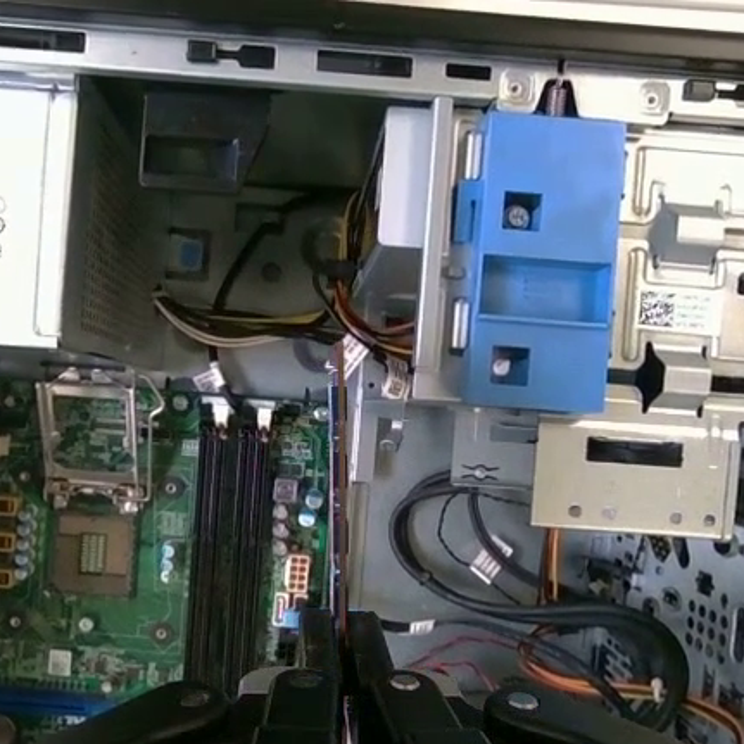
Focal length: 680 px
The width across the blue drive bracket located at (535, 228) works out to 42 mm.
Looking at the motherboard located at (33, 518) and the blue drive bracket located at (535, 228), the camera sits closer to the blue drive bracket.
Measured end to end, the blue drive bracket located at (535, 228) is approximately 81 mm.
